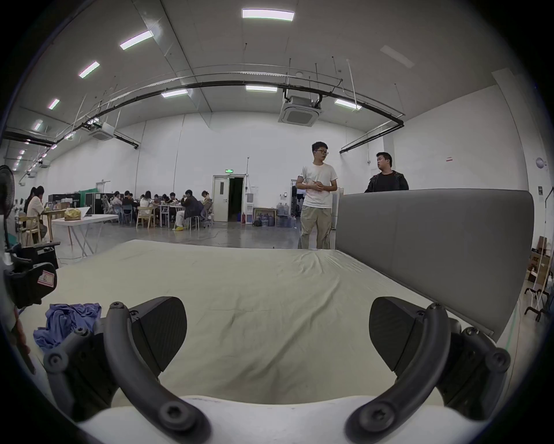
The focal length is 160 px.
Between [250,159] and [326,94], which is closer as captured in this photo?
[326,94]

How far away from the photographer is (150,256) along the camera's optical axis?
2.889ft

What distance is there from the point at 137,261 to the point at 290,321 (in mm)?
951

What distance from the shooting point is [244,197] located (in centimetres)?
718.4

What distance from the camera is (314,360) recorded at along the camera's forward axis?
30.5cm

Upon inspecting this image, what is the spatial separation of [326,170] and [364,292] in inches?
71.92

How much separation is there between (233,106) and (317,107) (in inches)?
188.82

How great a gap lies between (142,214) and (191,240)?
2.36 metres

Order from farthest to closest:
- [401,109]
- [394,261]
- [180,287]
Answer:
[401,109]
[394,261]
[180,287]

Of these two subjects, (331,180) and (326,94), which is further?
(326,94)

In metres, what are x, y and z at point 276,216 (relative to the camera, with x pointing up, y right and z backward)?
(0.232, 0.002, -6.921)

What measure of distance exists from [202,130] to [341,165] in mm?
7069

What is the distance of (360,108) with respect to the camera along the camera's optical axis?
5419 millimetres

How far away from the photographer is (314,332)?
0.41 metres

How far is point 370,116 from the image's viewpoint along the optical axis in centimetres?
590.7

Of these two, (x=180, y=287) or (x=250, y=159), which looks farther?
(x=250, y=159)

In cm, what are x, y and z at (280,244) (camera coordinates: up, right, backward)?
(-55.7, 8.8, -409.5)

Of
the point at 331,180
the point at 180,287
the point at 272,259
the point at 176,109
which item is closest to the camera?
the point at 180,287

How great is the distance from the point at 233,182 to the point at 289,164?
2752 millimetres

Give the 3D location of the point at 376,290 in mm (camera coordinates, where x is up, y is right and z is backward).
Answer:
(-324, 475, -646)

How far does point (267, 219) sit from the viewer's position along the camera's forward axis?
267.85 inches

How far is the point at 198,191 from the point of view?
6870mm

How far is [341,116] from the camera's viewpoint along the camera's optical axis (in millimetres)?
6492
